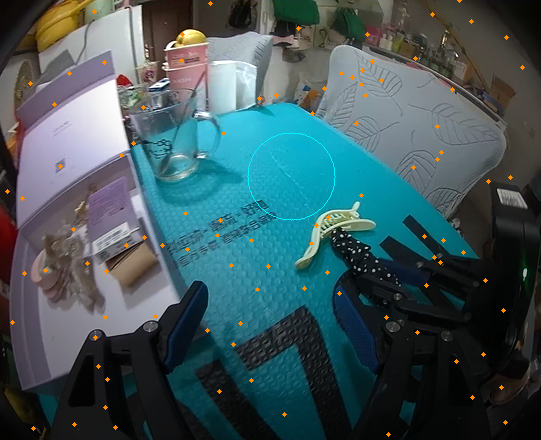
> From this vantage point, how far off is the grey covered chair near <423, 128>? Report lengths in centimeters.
28.1 cm.
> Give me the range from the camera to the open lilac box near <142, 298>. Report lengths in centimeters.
15.7 cm.
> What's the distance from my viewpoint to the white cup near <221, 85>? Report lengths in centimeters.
32.8 cm.
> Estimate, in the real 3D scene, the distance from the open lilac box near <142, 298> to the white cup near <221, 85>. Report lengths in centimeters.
38.6 cm.
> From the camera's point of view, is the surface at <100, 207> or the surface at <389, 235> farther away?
The surface at <389, 235>.
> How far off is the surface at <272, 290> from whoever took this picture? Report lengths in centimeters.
17.5 cm.
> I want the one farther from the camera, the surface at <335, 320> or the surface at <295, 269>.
The surface at <295, 269>.
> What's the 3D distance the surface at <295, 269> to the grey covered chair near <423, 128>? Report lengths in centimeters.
36.5 cm.
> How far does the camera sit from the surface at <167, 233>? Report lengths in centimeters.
20.5 cm.
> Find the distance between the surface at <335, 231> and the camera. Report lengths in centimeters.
19.8 cm.
